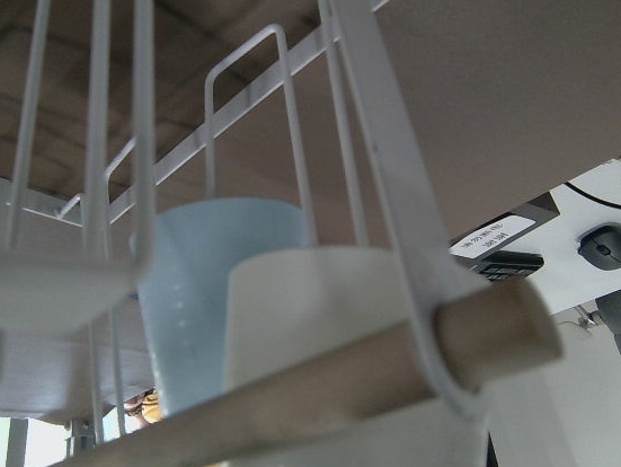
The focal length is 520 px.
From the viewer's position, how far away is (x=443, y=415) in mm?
109

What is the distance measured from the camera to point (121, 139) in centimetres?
26.9

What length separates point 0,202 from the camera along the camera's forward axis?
0.274m

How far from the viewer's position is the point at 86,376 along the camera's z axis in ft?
1.938

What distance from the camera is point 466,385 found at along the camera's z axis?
79 millimetres

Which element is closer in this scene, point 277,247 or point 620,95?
point 277,247

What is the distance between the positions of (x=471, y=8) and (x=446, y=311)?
7.91 inches

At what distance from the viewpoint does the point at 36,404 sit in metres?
0.654

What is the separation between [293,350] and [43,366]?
527 mm

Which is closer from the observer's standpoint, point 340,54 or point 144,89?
point 144,89

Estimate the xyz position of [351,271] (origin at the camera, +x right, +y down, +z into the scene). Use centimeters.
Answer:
(0.8, 0.8, 10.7)

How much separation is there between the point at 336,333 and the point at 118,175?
22.8 cm

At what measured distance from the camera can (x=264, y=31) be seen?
21.8 centimetres

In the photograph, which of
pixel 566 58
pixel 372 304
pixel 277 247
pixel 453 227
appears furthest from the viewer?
pixel 453 227

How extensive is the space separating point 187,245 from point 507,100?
0.688 ft

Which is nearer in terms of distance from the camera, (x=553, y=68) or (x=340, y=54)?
(x=340, y=54)

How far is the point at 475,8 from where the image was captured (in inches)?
9.36

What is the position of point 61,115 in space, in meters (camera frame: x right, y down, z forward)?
(-0.120, -0.057, 0.248)

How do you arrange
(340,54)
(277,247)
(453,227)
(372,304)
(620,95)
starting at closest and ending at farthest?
1. (372,304)
2. (277,247)
3. (340,54)
4. (620,95)
5. (453,227)

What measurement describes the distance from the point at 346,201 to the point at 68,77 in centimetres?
19.3

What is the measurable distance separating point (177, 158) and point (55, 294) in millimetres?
218

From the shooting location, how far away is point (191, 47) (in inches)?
8.95

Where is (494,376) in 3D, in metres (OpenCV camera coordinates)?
(0.027, 0.021, 0.078)
